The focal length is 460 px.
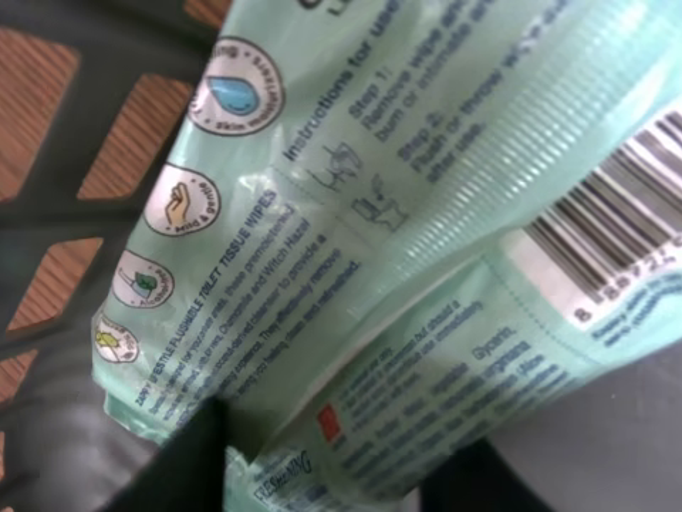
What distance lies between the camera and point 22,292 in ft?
0.273

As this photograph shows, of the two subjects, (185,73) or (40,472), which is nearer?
(185,73)

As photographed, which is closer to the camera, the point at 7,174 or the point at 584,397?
the point at 7,174

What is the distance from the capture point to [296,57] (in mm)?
61

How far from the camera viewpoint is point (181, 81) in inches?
2.91

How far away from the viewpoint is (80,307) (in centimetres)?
10.2

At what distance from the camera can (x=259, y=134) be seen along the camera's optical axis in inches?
2.57

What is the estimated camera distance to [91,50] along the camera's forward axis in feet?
0.189

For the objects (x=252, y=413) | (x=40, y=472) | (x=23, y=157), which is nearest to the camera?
(x=23, y=157)

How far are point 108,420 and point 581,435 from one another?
11.9 centimetres

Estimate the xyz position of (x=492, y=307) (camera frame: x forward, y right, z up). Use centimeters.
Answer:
(6.3, 2.0, -0.7)

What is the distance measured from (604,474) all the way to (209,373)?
80 millimetres

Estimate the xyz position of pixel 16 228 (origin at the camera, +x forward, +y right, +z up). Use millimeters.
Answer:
(70, -52, 4)

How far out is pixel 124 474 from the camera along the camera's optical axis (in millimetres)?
132

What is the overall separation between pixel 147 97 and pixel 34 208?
0.025 m

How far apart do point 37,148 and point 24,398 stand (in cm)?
8.1

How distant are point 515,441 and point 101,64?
101 mm

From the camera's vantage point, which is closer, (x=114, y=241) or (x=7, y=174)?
(x=7, y=174)

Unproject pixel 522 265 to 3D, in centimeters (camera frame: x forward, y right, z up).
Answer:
(6.2, 2.4, -0.1)

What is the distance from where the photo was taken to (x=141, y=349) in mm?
87

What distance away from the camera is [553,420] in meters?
0.094

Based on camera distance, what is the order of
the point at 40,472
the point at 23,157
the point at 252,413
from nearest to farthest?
the point at 23,157, the point at 252,413, the point at 40,472
